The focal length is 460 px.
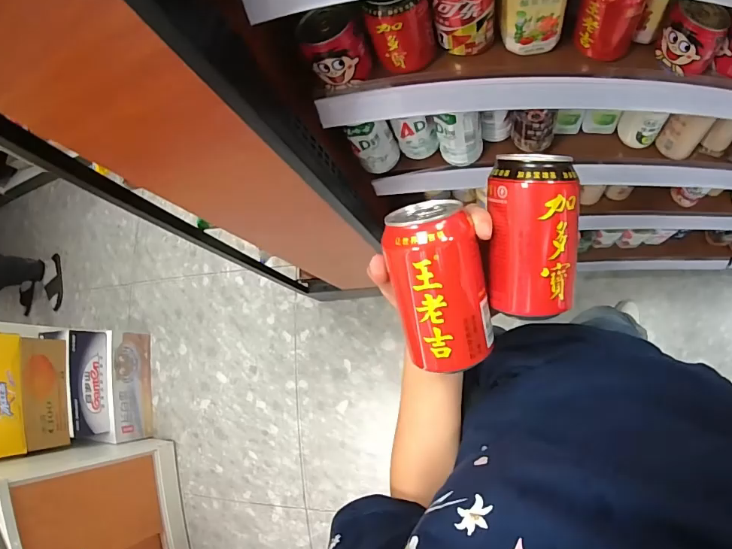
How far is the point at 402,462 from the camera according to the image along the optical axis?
407mm

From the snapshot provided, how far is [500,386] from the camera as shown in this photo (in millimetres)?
400

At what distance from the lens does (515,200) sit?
293 millimetres

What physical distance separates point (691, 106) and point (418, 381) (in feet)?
1.798

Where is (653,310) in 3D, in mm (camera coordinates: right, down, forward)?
(919, 100, 1275)

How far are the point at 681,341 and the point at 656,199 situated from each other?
0.662 m

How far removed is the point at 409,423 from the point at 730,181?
3.110ft

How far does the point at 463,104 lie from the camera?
0.566 metres

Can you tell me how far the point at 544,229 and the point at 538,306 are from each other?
56 millimetres

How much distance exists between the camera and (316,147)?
0.543m

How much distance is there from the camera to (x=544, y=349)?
0.427 m

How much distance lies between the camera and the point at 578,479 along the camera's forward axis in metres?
0.209

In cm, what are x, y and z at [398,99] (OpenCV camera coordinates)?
(3.0, -22.3, 56.1)

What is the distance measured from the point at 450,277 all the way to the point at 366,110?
0.356 metres

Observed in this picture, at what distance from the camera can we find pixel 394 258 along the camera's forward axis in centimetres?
30.5

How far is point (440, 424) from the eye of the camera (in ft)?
1.283

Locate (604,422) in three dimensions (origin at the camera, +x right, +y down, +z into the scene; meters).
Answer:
(0.149, 0.094, 0.253)

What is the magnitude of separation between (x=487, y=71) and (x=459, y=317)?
0.352m
